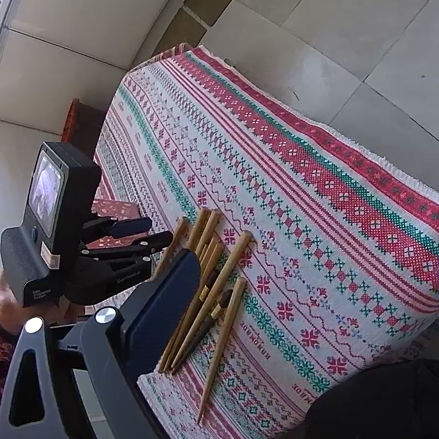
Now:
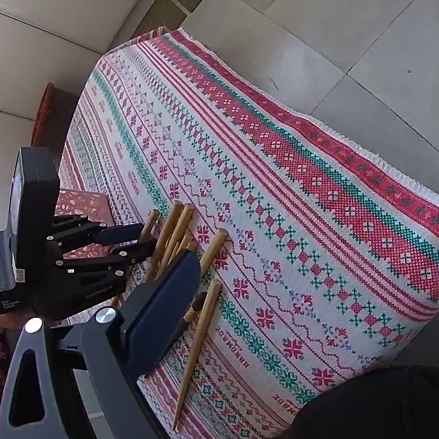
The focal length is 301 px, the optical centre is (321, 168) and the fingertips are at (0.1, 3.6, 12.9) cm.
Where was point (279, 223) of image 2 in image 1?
[297, 224]
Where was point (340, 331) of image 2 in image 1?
[352, 321]
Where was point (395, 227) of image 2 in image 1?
[400, 224]
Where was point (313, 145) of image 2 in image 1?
[326, 151]
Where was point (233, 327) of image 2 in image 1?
[256, 320]
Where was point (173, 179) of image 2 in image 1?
[201, 187]
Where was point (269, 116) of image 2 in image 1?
[287, 126]
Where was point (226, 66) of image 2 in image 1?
[246, 81]
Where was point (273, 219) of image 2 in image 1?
[292, 220]
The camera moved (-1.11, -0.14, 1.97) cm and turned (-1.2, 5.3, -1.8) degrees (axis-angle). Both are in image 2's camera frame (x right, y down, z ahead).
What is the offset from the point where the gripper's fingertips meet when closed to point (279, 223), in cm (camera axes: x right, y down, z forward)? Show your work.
Same point in image 1: (297, 224)
Lens distortion: small
With the camera's turn undone = (297, 224) rotated by (1.2, -5.3, 1.8) degrees = (267, 217)
Parallax in x = 267 − 279 = -12 px
Pixels from centre = 267 − 321 = -54 px
Depth = (focal length × move right − pixels from centre × move ahead) ÷ parallax = (301 × (-1.11) − (-54) × 1.97) ÷ (-12) = (-334.11 − (-106.38)) ÷ (-12) = -227.73 ÷ (-12) = 19.0 cm
Right of the camera = (x − centre x) × depth ÷ focal length = (279 − 321) × 19.0 ÷ 301 = -2.7 cm
Down from the camera = (y − centre y) × depth ÷ focal length = (223 − 168) × 19.0 ÷ 301 = 3.5 cm
From the fingertips = (right, down, depth) − fingertips = (-2.7, 3.5, 19.0) − (0.1, 3.6, 12.9) = (-2.8, -0.1, 6.1) cm
Between the fingers? no
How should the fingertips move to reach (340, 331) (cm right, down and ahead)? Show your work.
Same point in image 1: (352, 321)
Lens distortion: noticeable, but triangulation still works here
With the camera's turn undone = (352, 321) rotated by (1.2, -5.3, 1.8) degrees = (319, 313)
Parallax in x = 319 − 340 = -21 px
Pixels from centre = 319 − 321 = -2 px
Depth = (focal length × move right − pixels from centre × move ahead) ÷ parallax = (301 × (-1.11) − (-2) × 1.97) ÷ (-21) = (-334.11 − (-3.94)) ÷ (-21) = -330.17 ÷ (-21) = 15.7 cm
Right of the camera ≈ 1.1 cm
Down from the camera ≈ 9.6 cm
From the fingertips = (right, down, depth) − fingertips = (1.1, 9.6, 15.7) − (0.1, 3.6, 12.9) = (1.0, 6.0, 2.8) cm
Between the fingers? no
